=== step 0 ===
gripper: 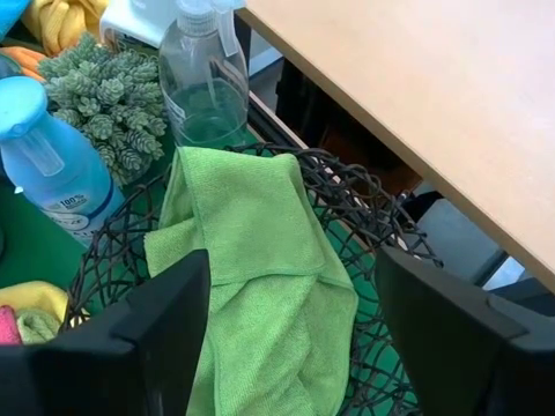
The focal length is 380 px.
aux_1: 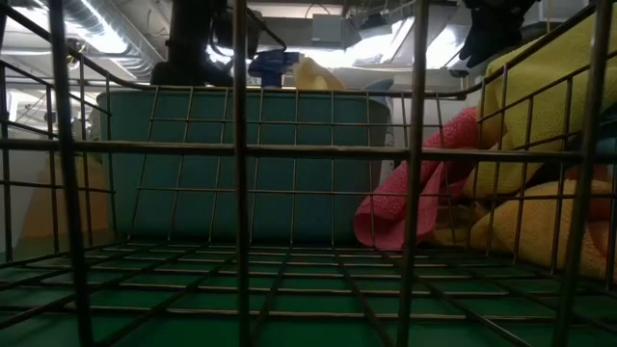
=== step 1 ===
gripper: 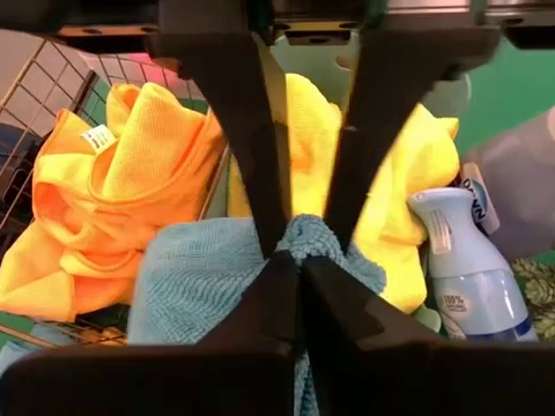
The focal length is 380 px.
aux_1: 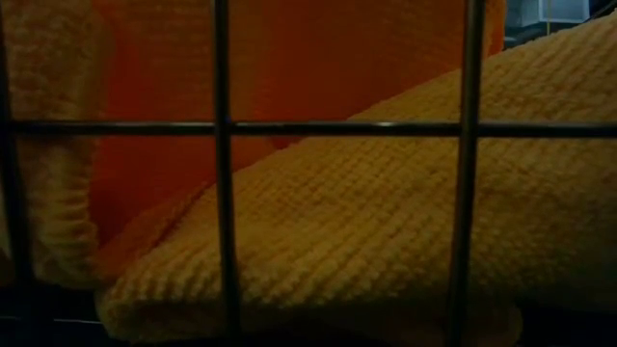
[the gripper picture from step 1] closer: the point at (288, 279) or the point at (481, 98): The point at (288, 279)
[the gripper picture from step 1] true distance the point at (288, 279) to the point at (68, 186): 0.290 m
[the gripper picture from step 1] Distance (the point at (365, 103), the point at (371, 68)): 0.009 m
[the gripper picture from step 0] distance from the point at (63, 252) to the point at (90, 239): 0.098 m
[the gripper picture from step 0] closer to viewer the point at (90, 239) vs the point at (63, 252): The point at (90, 239)
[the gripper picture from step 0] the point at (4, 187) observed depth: 0.410 m
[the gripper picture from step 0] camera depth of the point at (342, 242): 0.408 m
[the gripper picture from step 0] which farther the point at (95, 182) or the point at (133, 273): The point at (133, 273)
